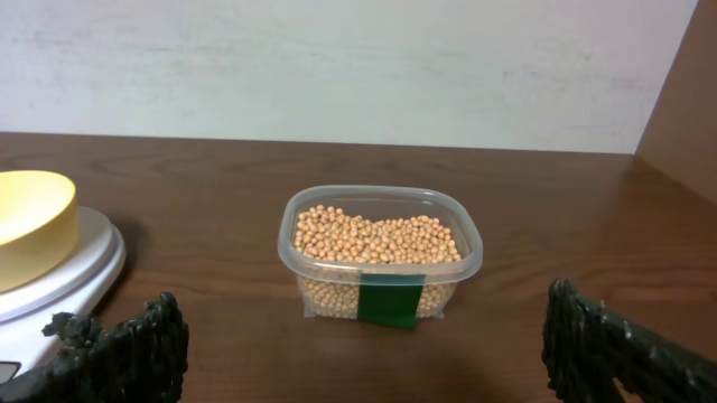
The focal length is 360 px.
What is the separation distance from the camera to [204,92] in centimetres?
56.4

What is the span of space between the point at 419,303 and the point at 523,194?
11.87 inches

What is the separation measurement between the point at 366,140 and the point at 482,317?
37.9cm

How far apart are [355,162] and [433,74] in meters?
0.185

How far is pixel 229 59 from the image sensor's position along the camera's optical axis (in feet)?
1.777

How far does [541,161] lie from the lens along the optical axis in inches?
23.74

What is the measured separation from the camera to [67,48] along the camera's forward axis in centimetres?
52.0

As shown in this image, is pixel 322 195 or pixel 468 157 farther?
pixel 468 157

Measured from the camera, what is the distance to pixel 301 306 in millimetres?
316

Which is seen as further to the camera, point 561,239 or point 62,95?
point 62,95

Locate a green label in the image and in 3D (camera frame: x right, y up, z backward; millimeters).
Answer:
[390,302], at (27, -79, -280)

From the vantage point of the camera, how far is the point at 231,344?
0.922 ft

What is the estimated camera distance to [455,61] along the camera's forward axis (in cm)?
55.9

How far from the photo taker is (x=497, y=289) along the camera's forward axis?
1.132ft

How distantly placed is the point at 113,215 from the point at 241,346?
0.825 feet

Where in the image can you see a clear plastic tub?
(381, 252)

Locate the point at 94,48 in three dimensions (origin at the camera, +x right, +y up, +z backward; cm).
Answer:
(-37.8, 22.0, -52.2)

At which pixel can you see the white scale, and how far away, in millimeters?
[67, 279], 279 millimeters

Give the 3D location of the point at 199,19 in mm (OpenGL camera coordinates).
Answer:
(-220, 256, -511)

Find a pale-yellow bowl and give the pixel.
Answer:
(27, 224)

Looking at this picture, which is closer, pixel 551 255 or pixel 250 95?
pixel 551 255
